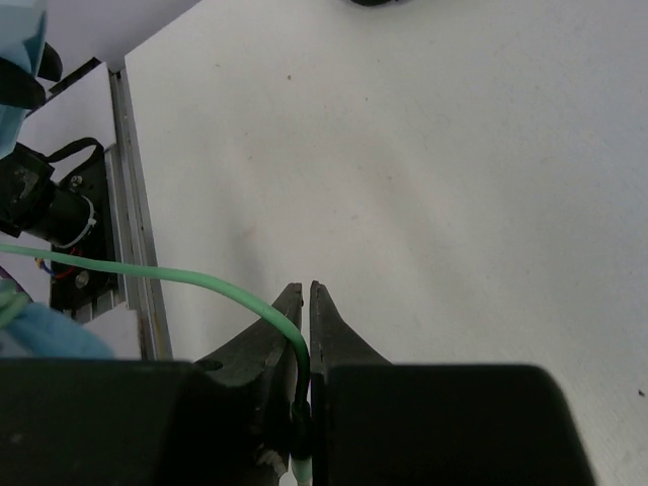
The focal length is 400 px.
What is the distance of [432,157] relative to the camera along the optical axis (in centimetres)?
33.4

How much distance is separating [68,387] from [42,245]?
57.3 centimetres

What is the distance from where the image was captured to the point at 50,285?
17.98 inches

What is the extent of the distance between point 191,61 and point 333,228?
0.347 m

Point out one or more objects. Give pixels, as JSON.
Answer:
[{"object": "green cable", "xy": [204, 284]}]

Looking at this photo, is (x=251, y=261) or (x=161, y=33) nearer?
(x=251, y=261)

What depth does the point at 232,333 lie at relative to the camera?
34.5 cm

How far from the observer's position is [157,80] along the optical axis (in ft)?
1.769

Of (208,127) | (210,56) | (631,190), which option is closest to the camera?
(631,190)

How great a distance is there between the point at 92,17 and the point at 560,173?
0.652 metres

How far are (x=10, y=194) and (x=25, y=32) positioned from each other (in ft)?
0.912

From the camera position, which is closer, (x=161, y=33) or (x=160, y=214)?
(x=160, y=214)

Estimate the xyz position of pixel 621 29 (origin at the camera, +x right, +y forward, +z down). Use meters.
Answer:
(0.235, 0.311, -0.173)

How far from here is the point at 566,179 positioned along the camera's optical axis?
28.5 centimetres

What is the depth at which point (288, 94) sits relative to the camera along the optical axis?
1.409ft

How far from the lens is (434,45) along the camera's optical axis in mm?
377

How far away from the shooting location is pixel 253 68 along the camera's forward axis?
1.537 ft

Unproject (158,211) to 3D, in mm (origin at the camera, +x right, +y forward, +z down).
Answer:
(-185, 440, -42)
